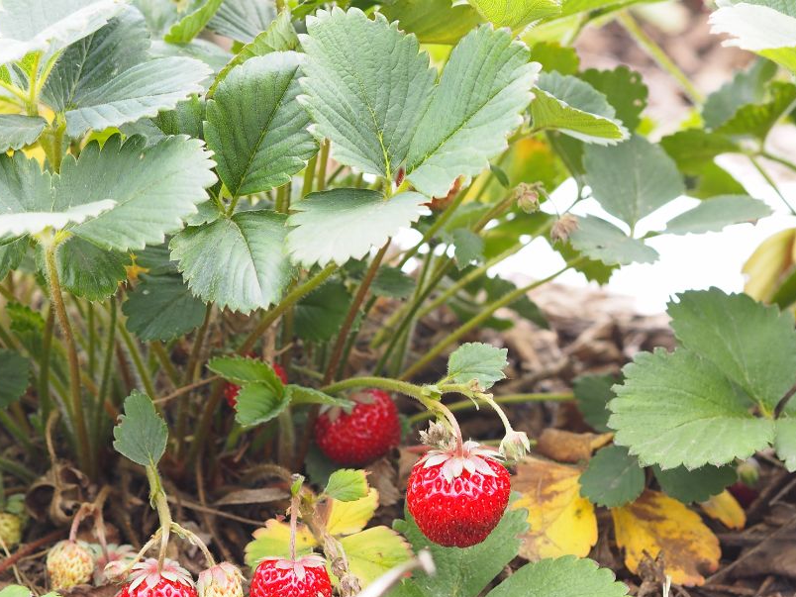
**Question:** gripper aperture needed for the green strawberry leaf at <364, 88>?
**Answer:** approx. 1.4in

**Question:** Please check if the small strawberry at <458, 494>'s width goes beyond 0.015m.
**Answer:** yes

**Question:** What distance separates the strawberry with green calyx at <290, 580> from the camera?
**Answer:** approx. 17.4in

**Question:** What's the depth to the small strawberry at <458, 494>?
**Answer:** approx. 17.2in

